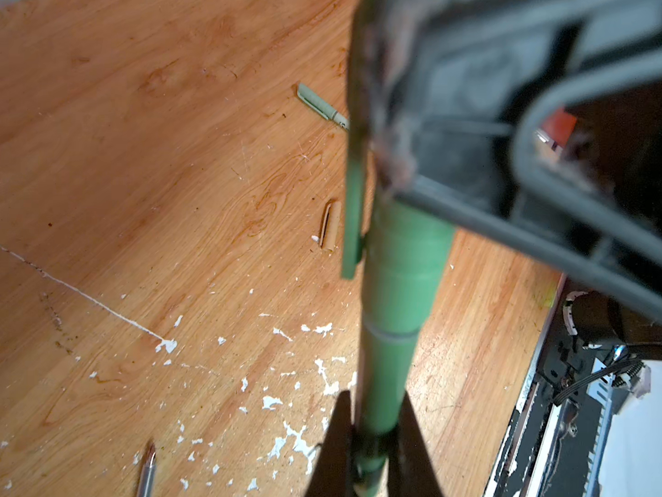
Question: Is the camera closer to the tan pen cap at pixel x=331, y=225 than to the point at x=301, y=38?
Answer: yes

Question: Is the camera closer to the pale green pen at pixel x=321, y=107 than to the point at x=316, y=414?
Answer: no

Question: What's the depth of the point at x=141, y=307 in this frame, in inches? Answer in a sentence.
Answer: The estimated depth of the point at x=141, y=307 from the camera is 12.4 inches.

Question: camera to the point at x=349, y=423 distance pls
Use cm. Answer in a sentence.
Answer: From the lens, the point at x=349, y=423 is about 8.1 centimetres away.

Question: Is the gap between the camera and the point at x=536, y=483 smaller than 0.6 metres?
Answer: yes

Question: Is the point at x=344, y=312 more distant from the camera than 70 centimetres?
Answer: no

